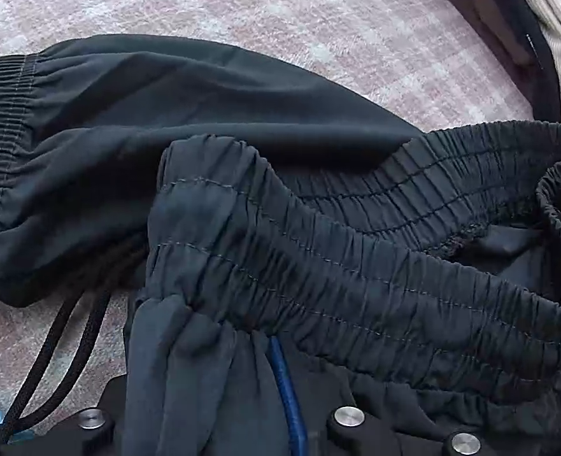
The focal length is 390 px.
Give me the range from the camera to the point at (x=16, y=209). 11.6 centimeters
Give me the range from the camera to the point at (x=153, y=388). 8.3 centimeters
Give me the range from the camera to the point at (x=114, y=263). 13.8 centimeters
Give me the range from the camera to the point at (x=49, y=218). 12.2 centimeters
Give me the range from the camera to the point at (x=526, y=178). 19.1 centimeters
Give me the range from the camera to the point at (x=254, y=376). 9.8 centimeters
